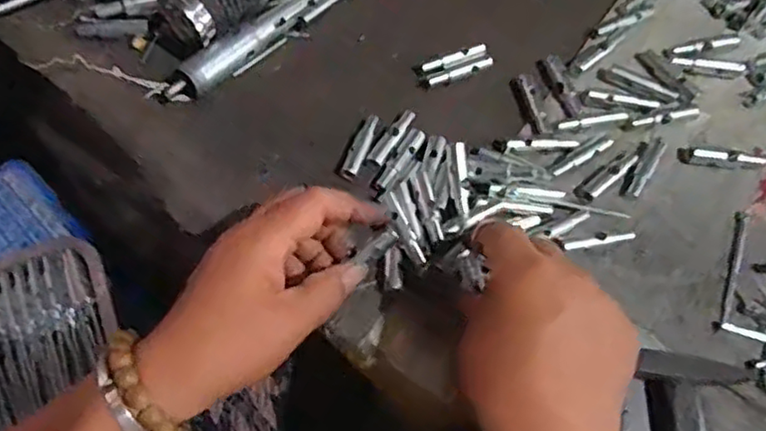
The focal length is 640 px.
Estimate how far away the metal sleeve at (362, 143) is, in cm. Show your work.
Edge pixels: (374, 115), (343, 178)
Actual span ~ 4.7 cm
Apparent span = sqrt((374 - 343)**2 + (178 - 115)**2) = 70 px
Depth = focal length * actual span / apparent span = 640 * 4.7 / 70 = 43.0 cm
